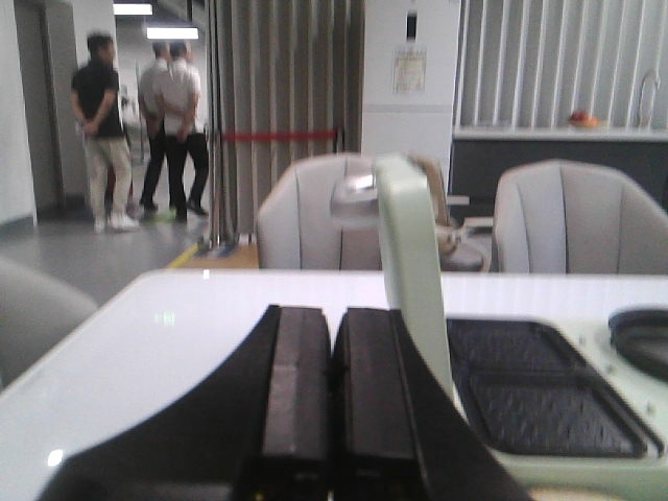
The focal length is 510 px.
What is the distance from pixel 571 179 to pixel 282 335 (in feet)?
4.958

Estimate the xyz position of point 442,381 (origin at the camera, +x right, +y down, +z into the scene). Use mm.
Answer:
(71, 101, 344)

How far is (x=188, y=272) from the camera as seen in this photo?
3.054 feet

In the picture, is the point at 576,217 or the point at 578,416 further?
the point at 576,217

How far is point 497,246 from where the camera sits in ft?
4.351

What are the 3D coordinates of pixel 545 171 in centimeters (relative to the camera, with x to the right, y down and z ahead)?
(58.6, -16.1, 144.2)

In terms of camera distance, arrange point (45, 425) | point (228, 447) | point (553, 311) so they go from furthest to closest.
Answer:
point (553, 311) > point (45, 425) > point (228, 447)

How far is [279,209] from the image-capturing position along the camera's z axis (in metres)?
1.483

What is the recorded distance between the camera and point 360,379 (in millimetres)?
88

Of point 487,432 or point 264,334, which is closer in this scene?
point 264,334

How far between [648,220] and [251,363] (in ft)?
4.956

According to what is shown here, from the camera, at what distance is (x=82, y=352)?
640mm

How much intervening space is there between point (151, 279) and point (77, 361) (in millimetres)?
312

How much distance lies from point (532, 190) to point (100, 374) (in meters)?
1.191

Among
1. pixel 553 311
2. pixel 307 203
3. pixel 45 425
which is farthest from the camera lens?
pixel 307 203

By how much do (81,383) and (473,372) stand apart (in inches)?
16.35

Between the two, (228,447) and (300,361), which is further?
(300,361)

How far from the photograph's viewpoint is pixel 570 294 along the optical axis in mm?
862

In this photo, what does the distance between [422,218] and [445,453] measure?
0.862 ft

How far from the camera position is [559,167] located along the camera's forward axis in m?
1.464

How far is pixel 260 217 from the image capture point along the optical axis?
146.0cm

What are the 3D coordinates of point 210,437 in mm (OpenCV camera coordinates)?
(-17, 28, 70)

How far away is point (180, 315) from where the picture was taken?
0.760m
